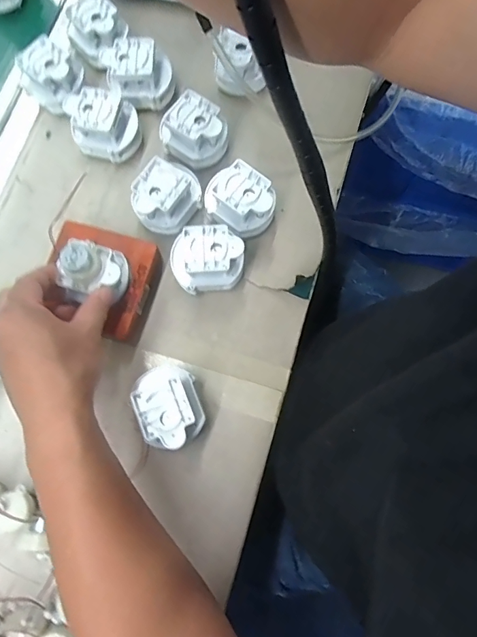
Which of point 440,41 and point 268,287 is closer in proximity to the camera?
point 440,41

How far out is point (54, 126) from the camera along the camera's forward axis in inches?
17.86

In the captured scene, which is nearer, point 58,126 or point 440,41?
point 440,41

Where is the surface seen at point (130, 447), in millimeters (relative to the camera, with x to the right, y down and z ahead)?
(-101, 121, 374)

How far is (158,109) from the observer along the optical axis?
44.8 cm

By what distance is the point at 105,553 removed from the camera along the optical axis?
0.246 m

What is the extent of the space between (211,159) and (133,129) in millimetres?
91

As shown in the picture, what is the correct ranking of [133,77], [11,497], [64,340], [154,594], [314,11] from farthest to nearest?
[133,77]
[11,497]
[64,340]
[154,594]
[314,11]

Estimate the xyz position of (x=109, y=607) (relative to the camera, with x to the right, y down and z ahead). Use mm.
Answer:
(-76, 172, 236)

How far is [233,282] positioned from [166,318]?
78 mm

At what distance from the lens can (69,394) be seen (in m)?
0.273

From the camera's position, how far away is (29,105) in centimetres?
45.5

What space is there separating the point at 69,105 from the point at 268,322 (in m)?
0.298

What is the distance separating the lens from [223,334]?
0.405m

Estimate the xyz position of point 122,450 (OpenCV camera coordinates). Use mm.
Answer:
(-109, 124, 375)

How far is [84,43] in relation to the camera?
1.482 ft

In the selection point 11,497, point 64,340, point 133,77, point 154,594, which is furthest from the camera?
point 133,77

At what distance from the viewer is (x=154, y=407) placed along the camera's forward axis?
340mm

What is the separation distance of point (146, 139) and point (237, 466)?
1.171 ft

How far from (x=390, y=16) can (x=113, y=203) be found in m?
0.314

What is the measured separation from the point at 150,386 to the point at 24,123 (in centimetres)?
34.4

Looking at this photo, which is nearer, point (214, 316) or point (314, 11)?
point (314, 11)

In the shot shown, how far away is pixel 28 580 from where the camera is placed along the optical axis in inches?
13.97
